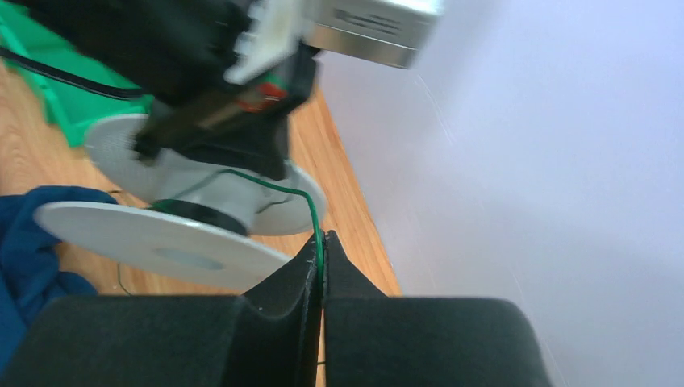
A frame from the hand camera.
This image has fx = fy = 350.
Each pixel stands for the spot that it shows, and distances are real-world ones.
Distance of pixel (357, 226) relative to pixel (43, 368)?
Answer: 676 mm
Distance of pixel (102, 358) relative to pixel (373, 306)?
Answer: 24 mm
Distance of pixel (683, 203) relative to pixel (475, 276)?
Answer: 279 mm
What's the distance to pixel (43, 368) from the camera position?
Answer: 29 mm
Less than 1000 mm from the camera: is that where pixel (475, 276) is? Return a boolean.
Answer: True
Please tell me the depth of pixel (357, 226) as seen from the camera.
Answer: 700 mm
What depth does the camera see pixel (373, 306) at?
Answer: 33 mm
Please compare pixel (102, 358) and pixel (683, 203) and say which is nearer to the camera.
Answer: Pixel (102, 358)
